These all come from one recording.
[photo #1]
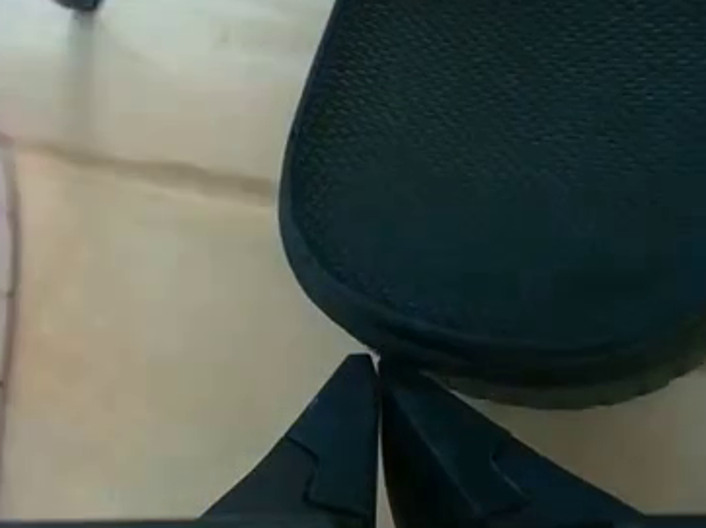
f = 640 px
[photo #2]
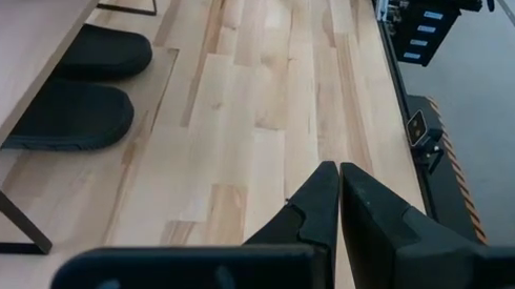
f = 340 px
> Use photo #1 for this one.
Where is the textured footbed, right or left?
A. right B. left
A
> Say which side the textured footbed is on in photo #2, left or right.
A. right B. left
B
